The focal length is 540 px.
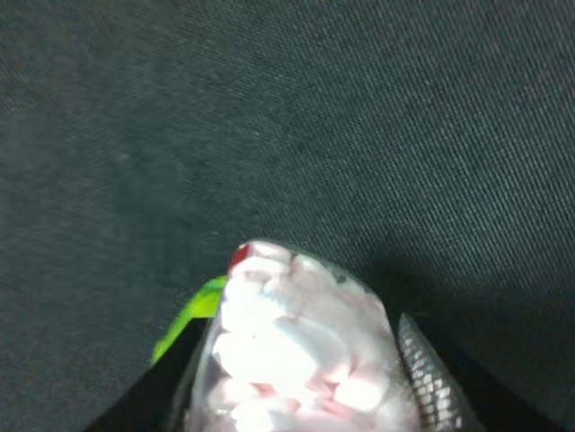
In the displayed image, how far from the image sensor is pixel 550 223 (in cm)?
22.2

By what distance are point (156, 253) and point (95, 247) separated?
0.084 ft

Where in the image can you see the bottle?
(297, 355)

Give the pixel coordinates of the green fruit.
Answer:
(192, 315)

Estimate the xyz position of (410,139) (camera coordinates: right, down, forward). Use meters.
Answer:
(0.049, -0.032, 0.213)

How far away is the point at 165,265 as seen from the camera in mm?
231

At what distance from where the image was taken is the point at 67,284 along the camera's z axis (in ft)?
0.770

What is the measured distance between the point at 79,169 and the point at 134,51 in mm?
52

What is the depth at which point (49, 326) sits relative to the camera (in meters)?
0.241

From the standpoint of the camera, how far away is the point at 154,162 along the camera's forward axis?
0.716 ft

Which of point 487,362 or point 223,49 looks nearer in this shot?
point 223,49

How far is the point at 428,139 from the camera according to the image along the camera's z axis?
213mm

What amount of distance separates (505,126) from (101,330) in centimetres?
18.9

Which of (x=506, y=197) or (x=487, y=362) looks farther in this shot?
(x=487, y=362)

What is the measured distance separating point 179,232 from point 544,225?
15.0cm

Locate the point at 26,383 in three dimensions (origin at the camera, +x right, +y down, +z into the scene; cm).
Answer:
(-11.8, 7.5, 25.0)

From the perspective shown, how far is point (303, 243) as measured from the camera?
0.226 meters

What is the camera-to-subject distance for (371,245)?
226 millimetres
